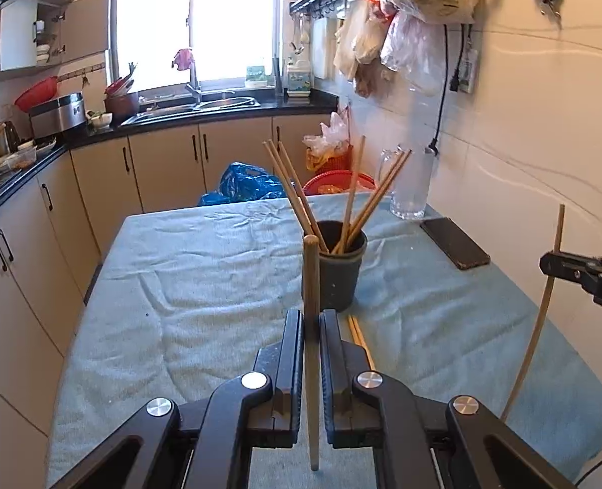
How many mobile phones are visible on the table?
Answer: One
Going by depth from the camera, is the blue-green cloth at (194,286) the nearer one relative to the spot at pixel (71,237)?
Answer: Yes
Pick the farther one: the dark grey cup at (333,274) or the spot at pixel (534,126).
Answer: The spot at pixel (534,126)
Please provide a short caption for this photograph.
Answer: Robot gripper holding a stick in a kitchen
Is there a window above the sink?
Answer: Yes, there is.
